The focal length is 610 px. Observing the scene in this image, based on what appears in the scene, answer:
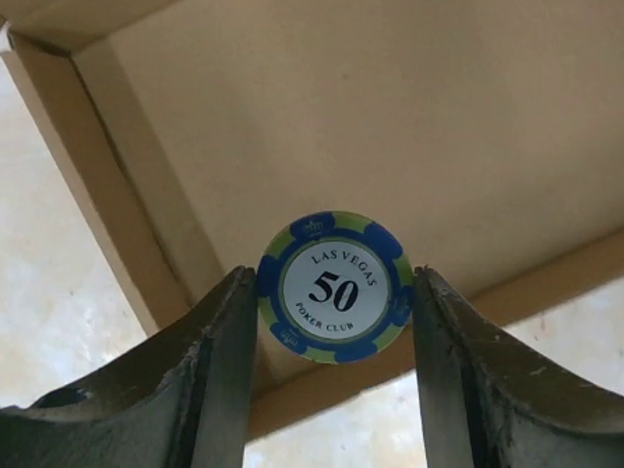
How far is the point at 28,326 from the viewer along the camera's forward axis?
21.2 cm

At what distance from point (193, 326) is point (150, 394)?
0.099ft

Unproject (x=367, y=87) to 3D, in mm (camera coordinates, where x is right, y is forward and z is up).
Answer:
(18, 193, 48)

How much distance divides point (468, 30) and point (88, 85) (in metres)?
0.12

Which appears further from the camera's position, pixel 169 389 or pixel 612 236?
pixel 612 236

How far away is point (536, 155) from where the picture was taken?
0.19 m

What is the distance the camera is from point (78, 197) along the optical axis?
17.3 centimetres

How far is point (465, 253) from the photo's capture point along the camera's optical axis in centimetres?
20.0

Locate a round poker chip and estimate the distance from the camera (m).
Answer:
(337, 288), 0.150 m

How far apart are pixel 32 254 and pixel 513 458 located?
187mm

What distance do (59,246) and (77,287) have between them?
0.049 feet

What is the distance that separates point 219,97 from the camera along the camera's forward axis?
196 millimetres

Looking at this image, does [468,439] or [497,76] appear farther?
[497,76]

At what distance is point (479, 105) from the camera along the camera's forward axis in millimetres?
192

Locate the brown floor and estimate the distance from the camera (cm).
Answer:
(432, 81), 19.1 cm

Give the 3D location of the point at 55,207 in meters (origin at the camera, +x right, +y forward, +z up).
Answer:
(-0.086, 0.205, 0.009)

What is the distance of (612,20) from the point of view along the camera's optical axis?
18.5cm

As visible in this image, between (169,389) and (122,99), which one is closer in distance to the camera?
(169,389)

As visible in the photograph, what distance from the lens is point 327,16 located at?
0.623 ft
